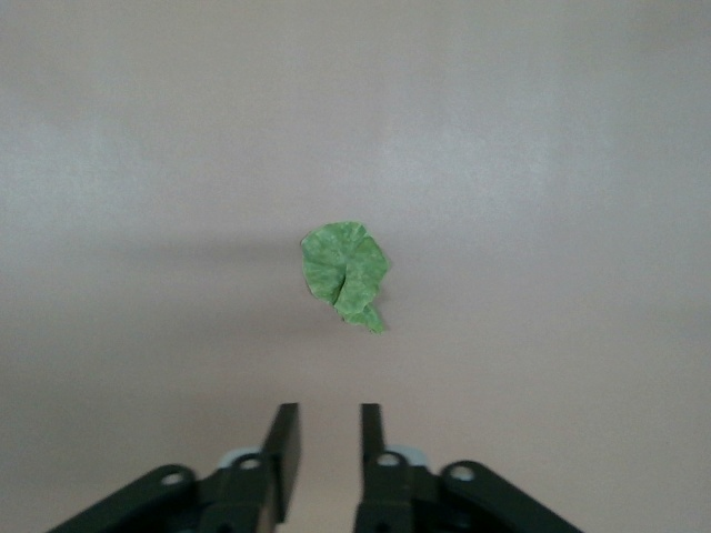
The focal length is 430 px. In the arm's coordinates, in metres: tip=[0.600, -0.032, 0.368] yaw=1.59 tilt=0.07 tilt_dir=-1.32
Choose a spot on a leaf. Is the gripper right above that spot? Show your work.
Leaf: at (347, 265)
Where the gripper would land: (366, 277)
Offset right in the picture ~ -0.024 m
Offset up in the picture ~ 0.014 m
Picture right, in the arm's axes = (cos(yaw), sin(yaw)) = (cos(1.59), sin(1.59)) = (-0.019, 1.000)
Picture up, in the arm's axes = (-sin(yaw), cos(yaw)) = (-1.000, -0.019)
Move = offset right * picture right + offset up * picture up = -0.024 * (-0.019, 1.000) + 0.014 * (-1.000, -0.019) = (-0.014, -0.024) m
Goal = tip + move = (0.600, -0.032) + (-0.014, -0.024) = (0.586, -0.056) m
Length of the move = sqrt((-0.014)**2 + (-0.024)**2) = 0.028 m
Lined up (within 0.02 m)? 0.028 >= 0.02, so no
